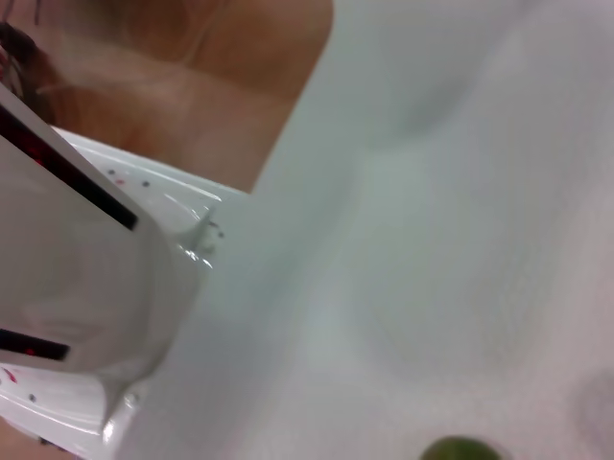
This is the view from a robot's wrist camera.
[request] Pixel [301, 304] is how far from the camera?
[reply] 23.7 centimeters
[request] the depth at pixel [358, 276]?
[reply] 23.9 centimeters
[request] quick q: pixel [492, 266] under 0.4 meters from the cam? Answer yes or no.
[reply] Yes
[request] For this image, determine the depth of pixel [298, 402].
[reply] 22.6 centimeters
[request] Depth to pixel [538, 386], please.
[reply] 22.0 centimeters
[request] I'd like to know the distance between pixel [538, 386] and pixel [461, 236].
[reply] 6.4 centimeters
